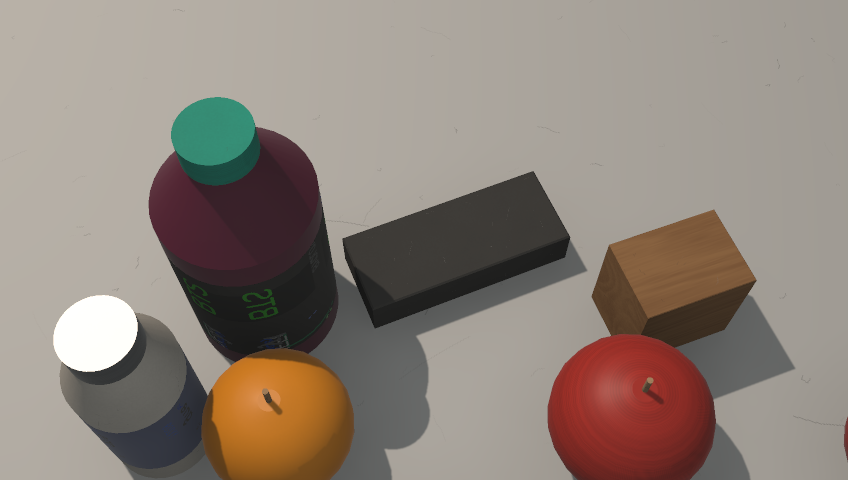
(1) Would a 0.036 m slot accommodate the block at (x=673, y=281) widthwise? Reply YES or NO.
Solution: NO
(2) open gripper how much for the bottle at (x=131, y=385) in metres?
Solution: 0.045 m
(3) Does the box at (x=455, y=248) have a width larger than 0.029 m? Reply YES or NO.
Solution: YES
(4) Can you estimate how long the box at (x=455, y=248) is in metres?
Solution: 0.103 m
